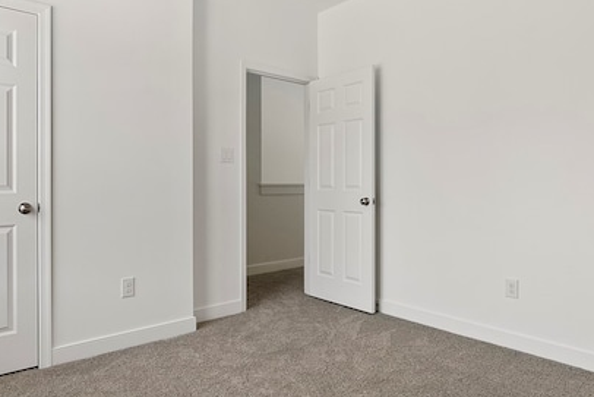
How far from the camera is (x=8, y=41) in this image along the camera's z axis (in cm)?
230

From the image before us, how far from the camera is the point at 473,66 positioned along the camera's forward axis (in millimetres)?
2945

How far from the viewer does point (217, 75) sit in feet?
11.1

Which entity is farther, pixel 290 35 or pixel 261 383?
pixel 290 35

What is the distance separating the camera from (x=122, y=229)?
273cm

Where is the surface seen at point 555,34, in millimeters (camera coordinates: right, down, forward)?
(1531, -973, 2542)

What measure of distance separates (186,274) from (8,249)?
1098 millimetres

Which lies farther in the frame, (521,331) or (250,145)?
(250,145)

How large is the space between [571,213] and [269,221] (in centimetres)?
333

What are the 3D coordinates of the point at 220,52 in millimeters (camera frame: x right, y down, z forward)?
(-608, -1159, 3375)

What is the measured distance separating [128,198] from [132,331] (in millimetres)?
858

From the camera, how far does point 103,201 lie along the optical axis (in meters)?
2.65

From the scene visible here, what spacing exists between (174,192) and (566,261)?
2.50m

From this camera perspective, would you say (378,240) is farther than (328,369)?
Yes

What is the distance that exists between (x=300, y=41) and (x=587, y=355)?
10.4 ft

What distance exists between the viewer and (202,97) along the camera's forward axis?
329cm

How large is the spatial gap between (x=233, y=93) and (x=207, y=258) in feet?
4.39

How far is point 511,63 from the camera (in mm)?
2750

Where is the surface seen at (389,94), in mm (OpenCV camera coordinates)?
(752, -843, 3473)

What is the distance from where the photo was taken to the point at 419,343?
112 inches

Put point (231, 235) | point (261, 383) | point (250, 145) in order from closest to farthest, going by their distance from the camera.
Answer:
point (261, 383) → point (231, 235) → point (250, 145)

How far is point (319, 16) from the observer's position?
4021mm

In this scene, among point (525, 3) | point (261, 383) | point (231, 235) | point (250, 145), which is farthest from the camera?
point (250, 145)
